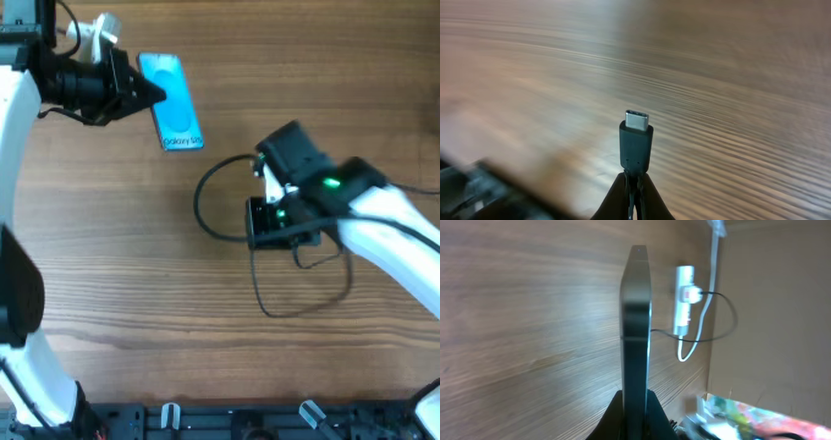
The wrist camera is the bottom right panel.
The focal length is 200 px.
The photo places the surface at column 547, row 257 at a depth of 27 cm.
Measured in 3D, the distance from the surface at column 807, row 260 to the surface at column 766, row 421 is 207 cm.
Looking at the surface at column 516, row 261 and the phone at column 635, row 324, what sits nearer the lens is the phone at column 635, row 324.
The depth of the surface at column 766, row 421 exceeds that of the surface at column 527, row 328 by 189 cm.
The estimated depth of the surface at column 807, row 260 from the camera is 71 cm.
